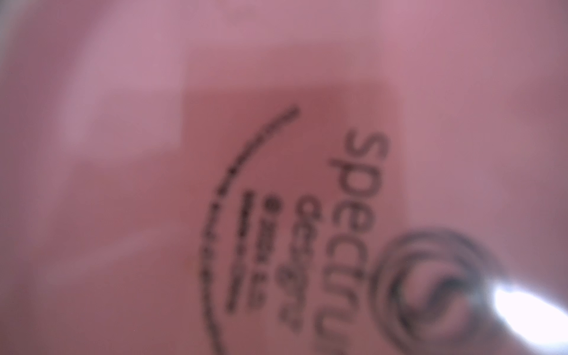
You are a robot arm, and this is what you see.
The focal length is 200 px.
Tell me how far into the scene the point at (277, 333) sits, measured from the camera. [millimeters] ~81 mm
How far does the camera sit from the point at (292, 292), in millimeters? ~83 mm
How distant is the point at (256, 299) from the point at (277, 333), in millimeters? ~15 mm
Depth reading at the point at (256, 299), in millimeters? ~82 mm
